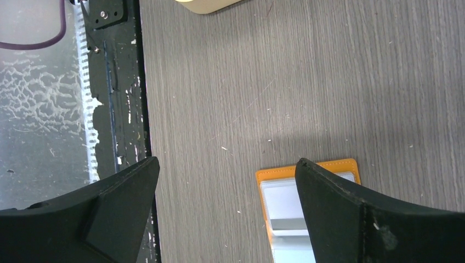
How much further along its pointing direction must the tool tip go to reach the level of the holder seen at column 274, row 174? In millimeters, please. 50 mm.
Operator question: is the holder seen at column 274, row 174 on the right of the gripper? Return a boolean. True
